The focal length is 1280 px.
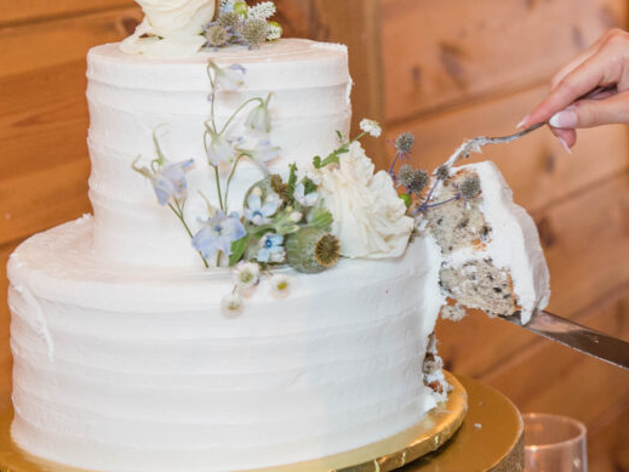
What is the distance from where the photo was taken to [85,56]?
4.50 feet

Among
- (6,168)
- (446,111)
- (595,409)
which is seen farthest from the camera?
(595,409)

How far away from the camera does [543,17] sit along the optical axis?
2.15 m

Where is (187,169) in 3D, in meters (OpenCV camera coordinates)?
(-0.09, -0.05, 0.94)

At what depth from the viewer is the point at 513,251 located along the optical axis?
101 cm

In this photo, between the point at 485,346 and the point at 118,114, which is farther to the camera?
the point at 485,346

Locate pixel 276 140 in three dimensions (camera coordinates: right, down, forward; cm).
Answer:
(-3, -7, 98)

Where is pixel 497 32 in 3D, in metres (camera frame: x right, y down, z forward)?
(0.29, -0.32, 2.02)

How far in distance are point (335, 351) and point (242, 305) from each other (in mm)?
83

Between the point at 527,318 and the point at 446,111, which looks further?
the point at 446,111

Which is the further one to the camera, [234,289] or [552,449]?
[552,449]

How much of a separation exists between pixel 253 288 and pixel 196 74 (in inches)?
6.4

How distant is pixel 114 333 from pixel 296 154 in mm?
190

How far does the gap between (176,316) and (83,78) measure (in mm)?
501

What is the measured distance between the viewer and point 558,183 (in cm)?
218

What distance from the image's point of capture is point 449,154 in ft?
6.22

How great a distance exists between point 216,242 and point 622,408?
5.88ft

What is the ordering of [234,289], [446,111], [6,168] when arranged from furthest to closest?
1. [446,111]
2. [6,168]
3. [234,289]

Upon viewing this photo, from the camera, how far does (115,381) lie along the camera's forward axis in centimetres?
96

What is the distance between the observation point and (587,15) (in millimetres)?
2279

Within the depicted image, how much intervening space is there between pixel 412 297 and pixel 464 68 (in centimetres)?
99

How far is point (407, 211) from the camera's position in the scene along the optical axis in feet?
3.37

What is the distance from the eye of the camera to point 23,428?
3.45 ft
